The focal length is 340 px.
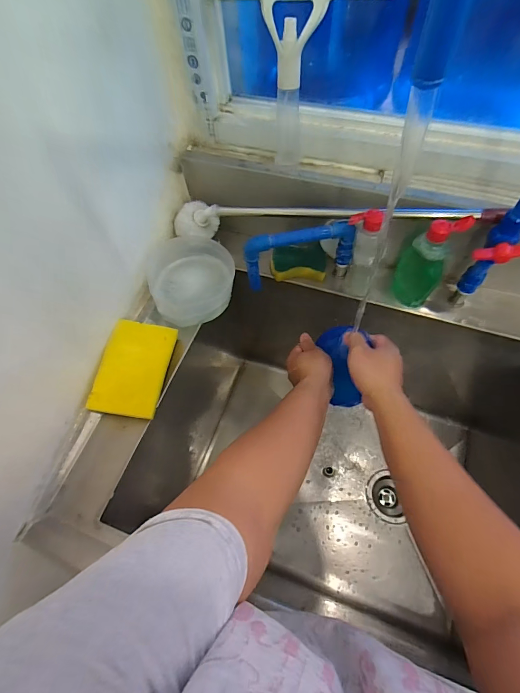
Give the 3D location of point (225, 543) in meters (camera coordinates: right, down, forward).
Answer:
(-0.023, 0.130, 0.225)

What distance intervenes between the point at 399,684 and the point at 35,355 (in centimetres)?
44.4

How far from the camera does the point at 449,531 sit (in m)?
0.286

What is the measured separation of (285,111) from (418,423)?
48.7 cm

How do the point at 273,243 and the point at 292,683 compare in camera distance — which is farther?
the point at 273,243

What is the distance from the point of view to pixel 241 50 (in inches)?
25.84

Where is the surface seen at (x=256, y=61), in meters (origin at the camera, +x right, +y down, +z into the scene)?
(-0.007, -0.543, 0.651)

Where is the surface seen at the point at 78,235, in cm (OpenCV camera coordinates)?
(-23.0, -14.1, 43.3)

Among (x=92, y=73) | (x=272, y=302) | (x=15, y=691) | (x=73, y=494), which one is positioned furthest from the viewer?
(x=272, y=302)

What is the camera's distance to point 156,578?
186 millimetres

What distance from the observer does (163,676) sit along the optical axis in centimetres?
15.3

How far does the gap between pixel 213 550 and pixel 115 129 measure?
51.2 centimetres

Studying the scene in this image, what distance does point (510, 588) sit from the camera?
0.806 ft

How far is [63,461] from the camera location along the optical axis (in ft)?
1.586

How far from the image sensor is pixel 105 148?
0.449 meters

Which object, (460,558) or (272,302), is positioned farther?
(272,302)

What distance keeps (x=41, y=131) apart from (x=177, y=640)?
46.2 centimetres

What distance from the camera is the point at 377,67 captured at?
2.057 ft

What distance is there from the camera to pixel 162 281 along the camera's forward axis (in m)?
0.608

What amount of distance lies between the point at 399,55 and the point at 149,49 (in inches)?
17.03

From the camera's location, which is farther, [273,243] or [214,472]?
[273,243]

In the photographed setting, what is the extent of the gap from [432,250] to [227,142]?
1.360 feet

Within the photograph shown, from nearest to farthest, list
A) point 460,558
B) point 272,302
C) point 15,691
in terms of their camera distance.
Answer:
point 15,691 → point 460,558 → point 272,302
